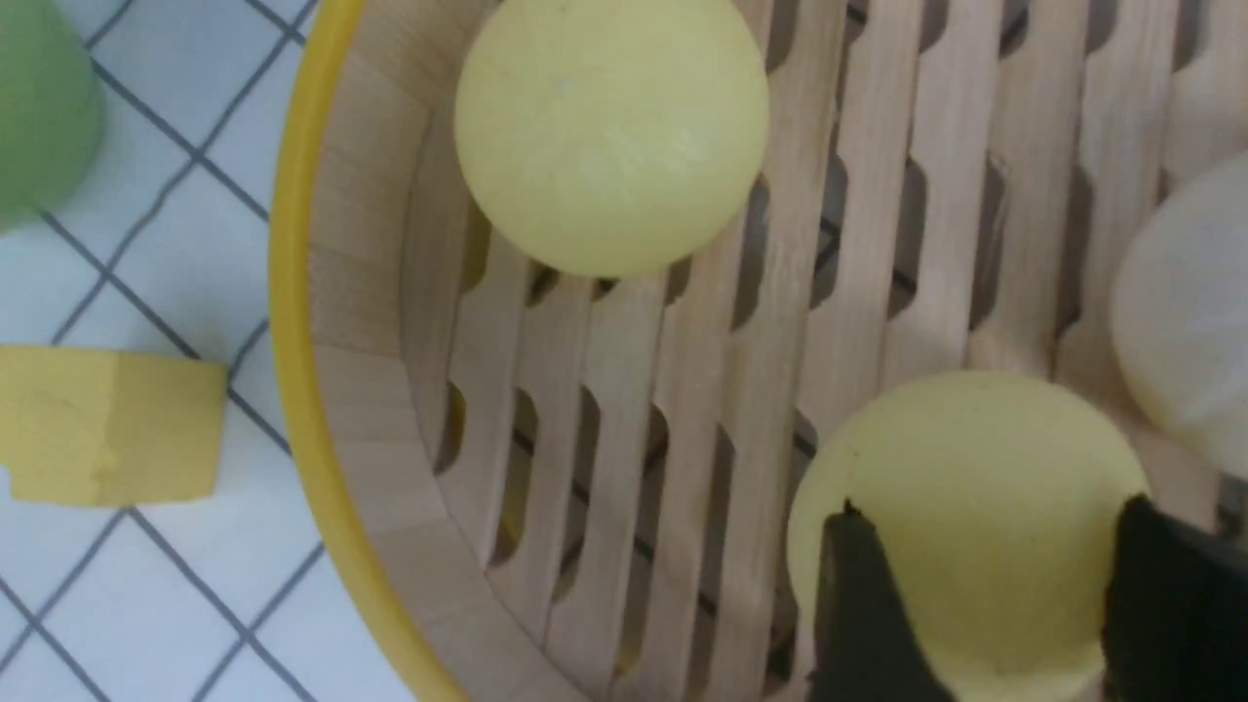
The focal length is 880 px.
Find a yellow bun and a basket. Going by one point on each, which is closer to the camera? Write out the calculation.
Yellow bun: at (990, 474), depth ≈ 11.1 cm
Basket: at (557, 425), depth ≈ 17.7 cm
Depths: 11.1 < 17.7
Answer: yellow bun
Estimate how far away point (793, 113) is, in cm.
17.2
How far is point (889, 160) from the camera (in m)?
0.17
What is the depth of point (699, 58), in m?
0.15
